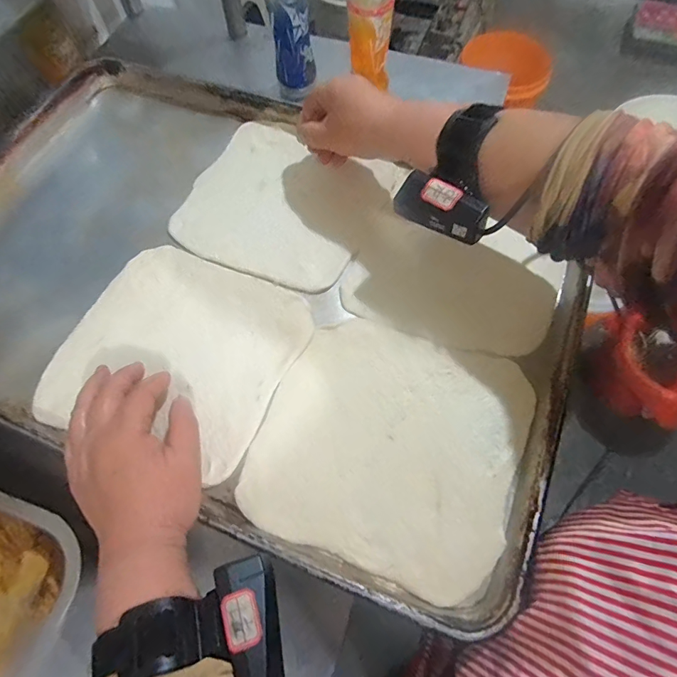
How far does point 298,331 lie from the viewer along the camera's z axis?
37.8cm

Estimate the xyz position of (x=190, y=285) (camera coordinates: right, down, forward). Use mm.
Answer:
(-138, -50, 400)

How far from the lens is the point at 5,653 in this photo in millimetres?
313

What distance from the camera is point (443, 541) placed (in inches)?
12.16

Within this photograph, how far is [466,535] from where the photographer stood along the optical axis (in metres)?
0.309

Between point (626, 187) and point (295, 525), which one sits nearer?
point (626, 187)

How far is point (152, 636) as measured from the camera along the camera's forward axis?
234mm

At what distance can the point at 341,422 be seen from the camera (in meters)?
0.350

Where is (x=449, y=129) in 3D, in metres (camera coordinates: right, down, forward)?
(0.082, -0.156, 0.318)

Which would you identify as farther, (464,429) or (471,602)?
(464,429)

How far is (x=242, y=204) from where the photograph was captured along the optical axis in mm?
440

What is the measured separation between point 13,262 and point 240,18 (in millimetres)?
678

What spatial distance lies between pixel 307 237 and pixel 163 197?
174 millimetres

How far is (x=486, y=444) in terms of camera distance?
334mm

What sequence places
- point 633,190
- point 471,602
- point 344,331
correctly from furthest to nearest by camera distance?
point 344,331, point 471,602, point 633,190

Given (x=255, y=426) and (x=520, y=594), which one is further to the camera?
(x=255, y=426)

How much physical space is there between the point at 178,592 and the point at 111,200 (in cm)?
39.5

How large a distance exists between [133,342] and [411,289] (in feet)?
0.835

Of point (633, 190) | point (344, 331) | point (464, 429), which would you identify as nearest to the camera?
point (633, 190)

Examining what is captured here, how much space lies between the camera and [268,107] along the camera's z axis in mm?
483

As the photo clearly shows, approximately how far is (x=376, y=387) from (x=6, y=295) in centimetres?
37.2

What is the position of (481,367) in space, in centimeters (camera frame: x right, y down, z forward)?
(12.0, 2.4, 36.1)

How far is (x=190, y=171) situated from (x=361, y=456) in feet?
1.176
